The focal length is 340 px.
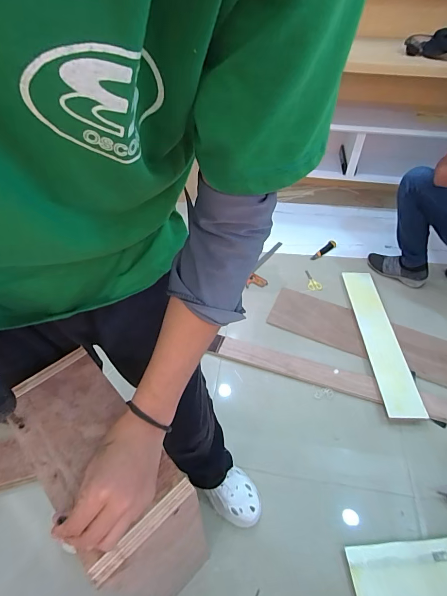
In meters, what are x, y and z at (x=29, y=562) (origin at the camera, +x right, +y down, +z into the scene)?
(-0.514, 0.699, 0.901)

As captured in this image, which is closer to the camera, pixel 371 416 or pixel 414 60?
pixel 371 416

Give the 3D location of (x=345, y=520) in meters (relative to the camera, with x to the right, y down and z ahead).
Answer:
(0.326, 0.597, 0.911)

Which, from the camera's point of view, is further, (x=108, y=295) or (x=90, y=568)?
(x=108, y=295)

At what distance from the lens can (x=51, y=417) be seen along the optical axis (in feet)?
1.390

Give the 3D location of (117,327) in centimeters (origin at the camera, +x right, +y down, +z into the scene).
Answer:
(-14.7, 4.1, 47.0)

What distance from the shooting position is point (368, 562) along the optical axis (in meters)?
0.828

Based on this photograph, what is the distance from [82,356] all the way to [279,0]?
17.93 inches

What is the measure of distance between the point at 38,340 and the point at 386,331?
1.194 m

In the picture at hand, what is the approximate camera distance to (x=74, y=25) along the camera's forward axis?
14.8 cm

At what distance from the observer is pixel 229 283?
320 millimetres

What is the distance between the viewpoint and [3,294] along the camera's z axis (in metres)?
0.359

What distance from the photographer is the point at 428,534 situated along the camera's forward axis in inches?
34.12

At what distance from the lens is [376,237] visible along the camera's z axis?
5.393 feet

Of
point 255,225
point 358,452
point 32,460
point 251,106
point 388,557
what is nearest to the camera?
point 251,106

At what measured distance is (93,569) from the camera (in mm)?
323

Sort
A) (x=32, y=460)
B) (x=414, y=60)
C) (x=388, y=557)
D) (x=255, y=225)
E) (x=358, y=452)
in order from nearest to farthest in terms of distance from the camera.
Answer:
(x=255, y=225) → (x=32, y=460) → (x=388, y=557) → (x=358, y=452) → (x=414, y=60)

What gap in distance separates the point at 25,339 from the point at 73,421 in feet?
0.414

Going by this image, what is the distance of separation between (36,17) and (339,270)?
1.552m

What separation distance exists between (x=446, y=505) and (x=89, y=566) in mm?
973

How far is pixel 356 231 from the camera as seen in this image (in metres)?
1.763

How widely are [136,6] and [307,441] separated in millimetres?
1135

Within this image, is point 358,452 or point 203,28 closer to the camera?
point 203,28
